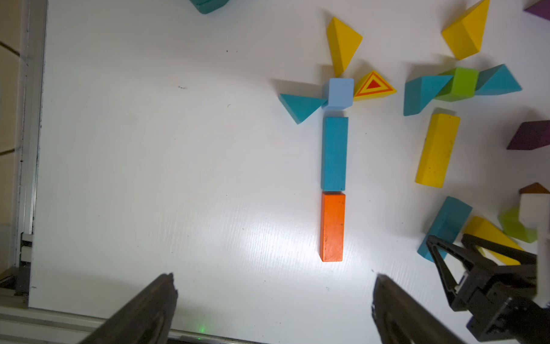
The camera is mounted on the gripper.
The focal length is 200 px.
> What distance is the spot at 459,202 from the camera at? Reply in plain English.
From where the picture was taken, the spot at 459,202 is about 28.5 centimetres away.
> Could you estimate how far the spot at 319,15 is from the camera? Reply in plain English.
The spot at 319,15 lies at roughly 25.5 centimetres from the camera.
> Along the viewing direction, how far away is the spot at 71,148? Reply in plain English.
The image puts the spot at 71,148 at a depth of 26.0 centimetres.
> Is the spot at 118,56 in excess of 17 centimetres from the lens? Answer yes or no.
yes
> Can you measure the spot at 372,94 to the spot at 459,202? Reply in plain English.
Between the spot at 372,94 and the spot at 459,202, the distance is 19.3 centimetres.
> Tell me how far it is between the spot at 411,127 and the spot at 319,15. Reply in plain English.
Between the spot at 411,127 and the spot at 319,15, the distance is 18.6 centimetres.
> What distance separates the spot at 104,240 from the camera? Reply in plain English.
The distance from the camera to the spot at 104,240 is 27.8 centimetres.
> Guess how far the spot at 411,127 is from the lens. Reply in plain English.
Relative to the camera, the spot at 411,127 sits at a depth of 27.9 centimetres.
